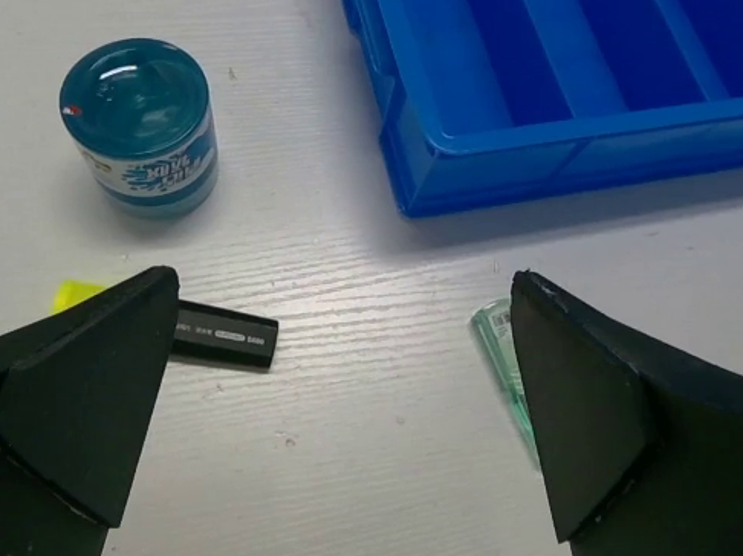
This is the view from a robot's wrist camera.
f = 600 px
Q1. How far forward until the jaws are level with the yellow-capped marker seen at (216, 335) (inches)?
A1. 2.1 inches

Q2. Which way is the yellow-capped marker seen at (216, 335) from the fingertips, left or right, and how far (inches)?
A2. left by 2.5 inches

